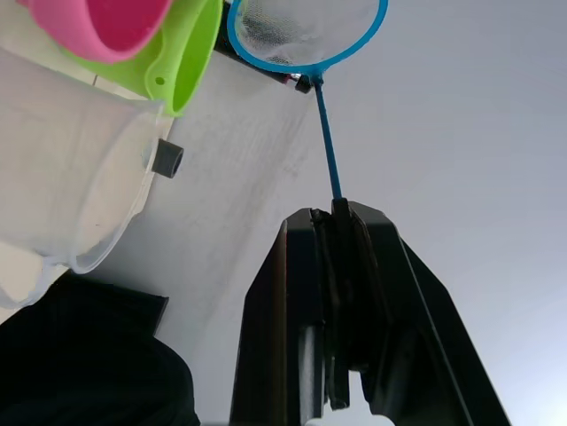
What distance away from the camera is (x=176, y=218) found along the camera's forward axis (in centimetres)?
73.2

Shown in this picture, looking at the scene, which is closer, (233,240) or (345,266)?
(345,266)

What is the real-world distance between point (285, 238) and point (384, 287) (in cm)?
2.2

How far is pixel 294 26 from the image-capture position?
0.160 m

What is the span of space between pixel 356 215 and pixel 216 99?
600mm

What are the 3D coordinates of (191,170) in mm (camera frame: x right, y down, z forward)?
(-182, -78, 686)

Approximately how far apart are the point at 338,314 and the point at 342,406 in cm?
2.0

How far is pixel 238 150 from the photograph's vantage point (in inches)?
26.29

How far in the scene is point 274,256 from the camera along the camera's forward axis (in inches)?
2.72

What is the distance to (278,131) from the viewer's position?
0.649 meters

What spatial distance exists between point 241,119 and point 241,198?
0.159 metres

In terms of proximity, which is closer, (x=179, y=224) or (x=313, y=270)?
(x=313, y=270)

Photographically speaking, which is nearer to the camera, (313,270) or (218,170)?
(313,270)

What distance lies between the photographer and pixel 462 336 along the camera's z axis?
0.062 meters

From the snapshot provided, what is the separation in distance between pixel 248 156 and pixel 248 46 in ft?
1.675

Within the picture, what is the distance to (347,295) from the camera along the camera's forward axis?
0.216 ft

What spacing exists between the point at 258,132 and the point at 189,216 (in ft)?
0.758

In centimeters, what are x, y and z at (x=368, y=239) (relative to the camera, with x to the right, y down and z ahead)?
(1.7, 0.6, 7.1)

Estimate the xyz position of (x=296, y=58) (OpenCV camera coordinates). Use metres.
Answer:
(0.006, -0.071, 0.161)

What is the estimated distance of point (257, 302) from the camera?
2.54 inches

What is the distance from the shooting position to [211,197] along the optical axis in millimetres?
711
